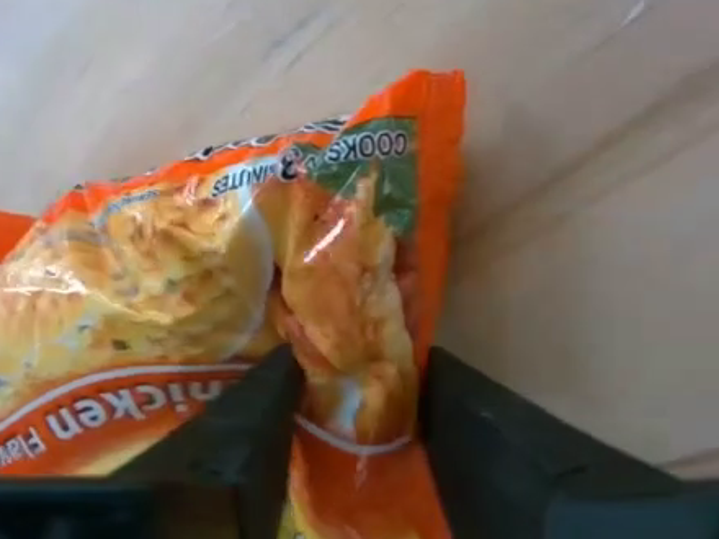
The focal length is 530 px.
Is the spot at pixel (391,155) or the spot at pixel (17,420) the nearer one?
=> the spot at pixel (391,155)
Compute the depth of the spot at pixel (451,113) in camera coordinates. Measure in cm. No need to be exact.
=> Maybe 8 cm.
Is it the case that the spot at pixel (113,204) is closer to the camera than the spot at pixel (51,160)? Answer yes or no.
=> yes
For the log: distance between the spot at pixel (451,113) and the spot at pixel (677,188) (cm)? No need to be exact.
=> They're about 4 cm apart.
